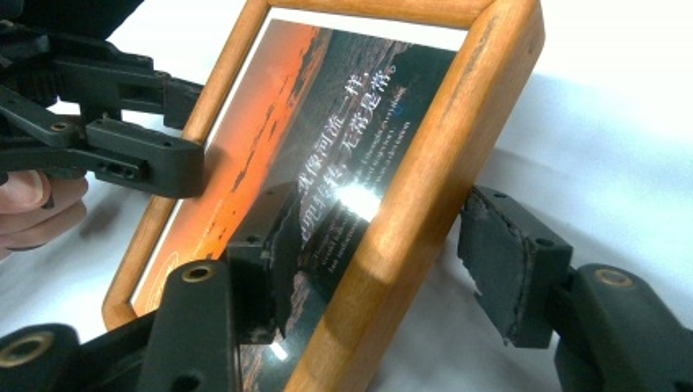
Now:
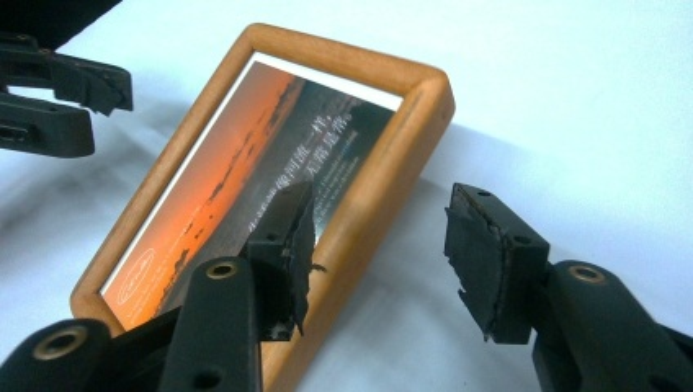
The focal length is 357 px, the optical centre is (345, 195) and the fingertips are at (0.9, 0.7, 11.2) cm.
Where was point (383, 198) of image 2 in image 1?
[448, 173]
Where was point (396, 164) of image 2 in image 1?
[465, 124]
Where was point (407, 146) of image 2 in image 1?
[481, 96]
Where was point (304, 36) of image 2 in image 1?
out of view
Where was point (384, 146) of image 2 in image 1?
[447, 100]
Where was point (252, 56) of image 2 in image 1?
[268, 13]
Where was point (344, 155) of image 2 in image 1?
[389, 121]
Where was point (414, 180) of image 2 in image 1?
[491, 145]
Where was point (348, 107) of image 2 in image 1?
[389, 56]
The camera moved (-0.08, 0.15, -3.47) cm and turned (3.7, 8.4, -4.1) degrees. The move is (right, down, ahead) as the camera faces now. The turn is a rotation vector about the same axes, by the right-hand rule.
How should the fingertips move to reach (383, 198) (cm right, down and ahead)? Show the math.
Match in image 1: (448, 173)
Lens distortion: small, but there's too little parallax to triangulate reliably
Depth ≈ 12.4 cm
Right of the camera = (x − centre x) × depth / focal length = (383 − 345) × 12.4 / 357 = 1.3 cm
Down from the camera = (y − centre y) × depth / focal length = (198 − 195) × 12.4 / 357 = 0.1 cm
From the fingertips = (right, down, depth) − fingertips = (1.3, 0.1, 12.4) − (0.9, 0.7, 11.2) = (0.4, -0.6, 1.2) cm
Between the fingers? maybe
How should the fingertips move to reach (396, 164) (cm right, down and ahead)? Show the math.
Match in image 1: (465, 124)
Lens distortion: small
Corrected for the turn = (465, 124) rotated by (-3.7, -8.4, 4.1) degrees = (412, 156)
Parallax in x = 412 − 396 = 16 px
Pixels from centre = 412 − 345 = 67 px
Depth = (focal length × move right − pixels from centre × move ahead) / parallax = (357 × (-0.08) − 67 × (-3.47)) / 16 = (-28.56 − (-232.49)) / 16 = 203.93 / 16 = 12.7 cm
Right of the camera = (x − centre x) × depth / focal length = (396 − 345) × 12.7 / 357 = 1.8 cm
Down from the camera = (y − centre y) × depth / focal length = (164 − 195) × 12.7 / 357 = -1.1 cm
From the fingertips = (right, down, depth) − fingertips = (1.8, -1.1, 12.7) − (0.9, 0.7, 11.2) = (0.9, -1.8, 1.5) cm
Between the fingers? no
